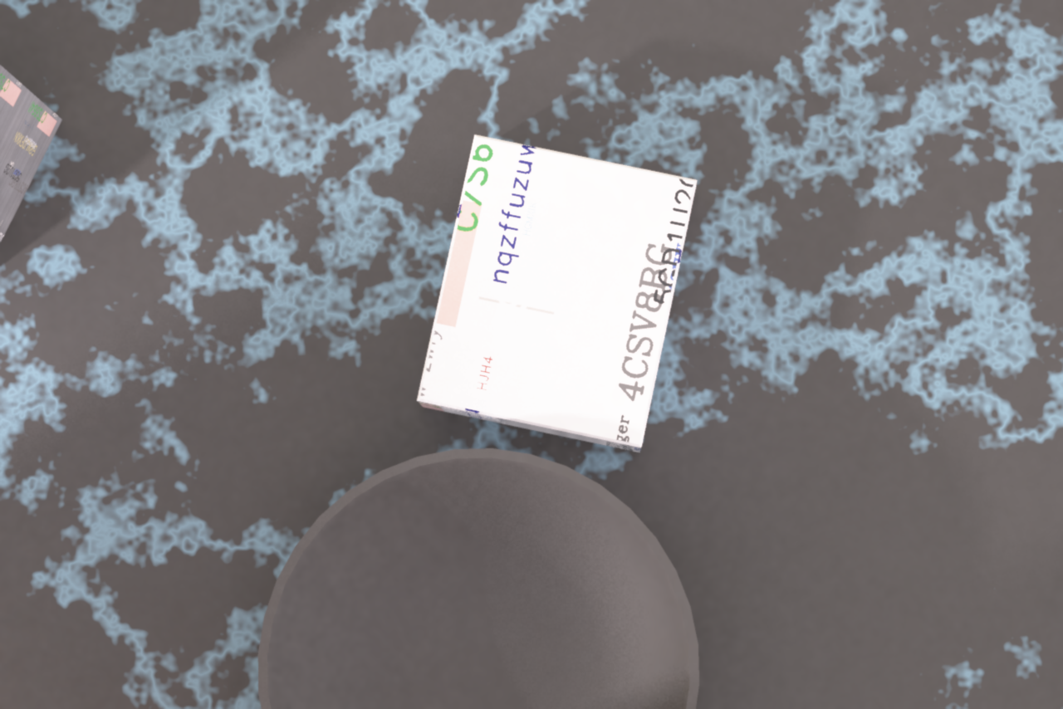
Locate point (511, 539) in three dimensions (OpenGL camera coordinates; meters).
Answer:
(-0.006, -0.060, -0.814)

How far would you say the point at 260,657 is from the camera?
2.565 ft

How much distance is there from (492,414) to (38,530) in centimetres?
15.8

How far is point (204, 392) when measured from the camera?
829 mm

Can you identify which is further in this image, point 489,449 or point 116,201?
point 116,201

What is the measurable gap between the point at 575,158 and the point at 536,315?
0.052m

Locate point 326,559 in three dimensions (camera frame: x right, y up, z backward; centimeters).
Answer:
(-6.5, -6.6, -80.1)

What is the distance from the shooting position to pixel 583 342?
79.9 centimetres

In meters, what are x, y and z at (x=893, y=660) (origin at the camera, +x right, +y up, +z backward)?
(0.118, -0.099, -0.813)

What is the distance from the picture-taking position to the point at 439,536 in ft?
2.671

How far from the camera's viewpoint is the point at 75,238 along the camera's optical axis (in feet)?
2.741

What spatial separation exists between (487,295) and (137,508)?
0.451 ft

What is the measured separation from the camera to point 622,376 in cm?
79.7

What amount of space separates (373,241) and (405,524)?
96mm

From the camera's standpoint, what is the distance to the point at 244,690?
0.819m

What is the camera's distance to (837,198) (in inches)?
32.63

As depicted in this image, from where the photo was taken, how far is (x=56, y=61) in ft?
2.761

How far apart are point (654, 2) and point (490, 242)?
0.104 meters

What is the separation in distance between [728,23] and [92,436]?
252 mm
